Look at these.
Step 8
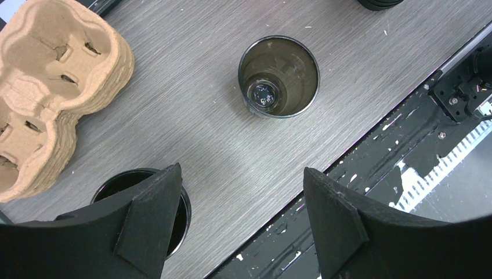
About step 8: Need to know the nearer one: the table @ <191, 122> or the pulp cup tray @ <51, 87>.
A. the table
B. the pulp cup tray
B.
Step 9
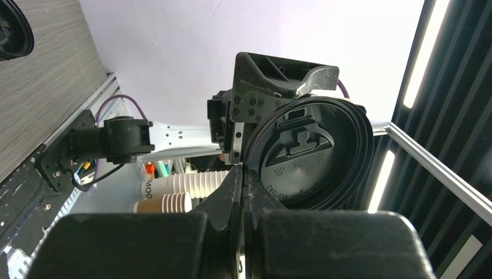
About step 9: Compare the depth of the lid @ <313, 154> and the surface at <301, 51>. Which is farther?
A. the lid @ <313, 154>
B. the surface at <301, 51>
B.
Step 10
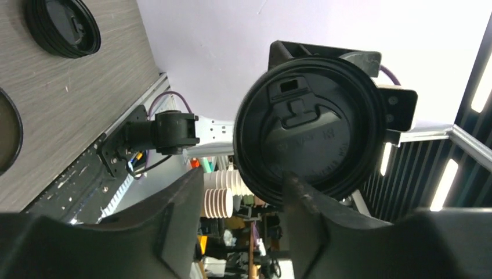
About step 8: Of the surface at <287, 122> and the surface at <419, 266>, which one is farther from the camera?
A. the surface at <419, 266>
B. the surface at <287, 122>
B.
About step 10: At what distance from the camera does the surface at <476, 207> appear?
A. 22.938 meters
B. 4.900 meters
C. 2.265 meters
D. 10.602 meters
C.
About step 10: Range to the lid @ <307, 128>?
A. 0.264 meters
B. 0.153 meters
B.
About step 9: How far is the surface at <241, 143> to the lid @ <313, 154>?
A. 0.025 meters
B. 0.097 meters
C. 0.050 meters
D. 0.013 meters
B.
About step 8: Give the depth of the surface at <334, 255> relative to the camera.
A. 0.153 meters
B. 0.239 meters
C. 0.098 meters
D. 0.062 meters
C.
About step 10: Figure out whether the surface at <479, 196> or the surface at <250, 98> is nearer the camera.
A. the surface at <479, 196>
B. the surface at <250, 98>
B.
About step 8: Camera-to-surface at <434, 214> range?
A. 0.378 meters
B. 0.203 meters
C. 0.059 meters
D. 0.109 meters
A.
